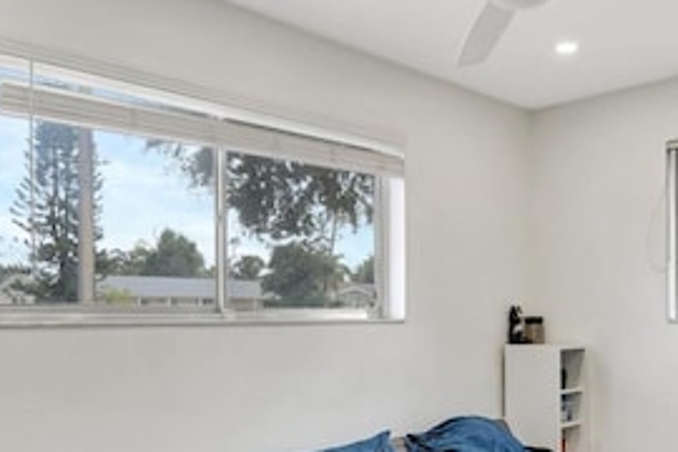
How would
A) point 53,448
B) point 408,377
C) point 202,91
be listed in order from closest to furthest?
point 53,448 < point 202,91 < point 408,377

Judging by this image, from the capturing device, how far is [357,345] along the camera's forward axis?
12.7 feet

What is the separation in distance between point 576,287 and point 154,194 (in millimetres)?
2685

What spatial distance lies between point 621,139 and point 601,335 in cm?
123

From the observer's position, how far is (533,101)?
4741mm

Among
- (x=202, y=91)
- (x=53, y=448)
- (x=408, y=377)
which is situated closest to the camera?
(x=53, y=448)

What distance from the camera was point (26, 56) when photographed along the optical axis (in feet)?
9.78

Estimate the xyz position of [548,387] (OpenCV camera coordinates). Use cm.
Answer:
(129, 99, 430)

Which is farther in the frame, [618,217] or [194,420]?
[618,217]

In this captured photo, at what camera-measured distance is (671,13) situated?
3262 millimetres

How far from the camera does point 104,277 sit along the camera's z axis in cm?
319

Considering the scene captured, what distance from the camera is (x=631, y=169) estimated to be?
4324mm

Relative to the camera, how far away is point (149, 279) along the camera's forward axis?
3.30 m

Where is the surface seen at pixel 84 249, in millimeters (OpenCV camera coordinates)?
(-1002, 107, 3144)

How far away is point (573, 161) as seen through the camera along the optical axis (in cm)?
468

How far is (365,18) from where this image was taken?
3.56 meters

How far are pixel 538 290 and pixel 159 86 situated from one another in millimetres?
2799

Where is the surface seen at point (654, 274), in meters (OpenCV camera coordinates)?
(1.89, 0.29, 4.16)

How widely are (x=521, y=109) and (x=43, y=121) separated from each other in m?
3.03

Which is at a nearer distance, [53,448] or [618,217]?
[53,448]

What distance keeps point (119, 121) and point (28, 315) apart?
0.85 m

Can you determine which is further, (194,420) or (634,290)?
(634,290)

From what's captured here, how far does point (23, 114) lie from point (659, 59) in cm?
308
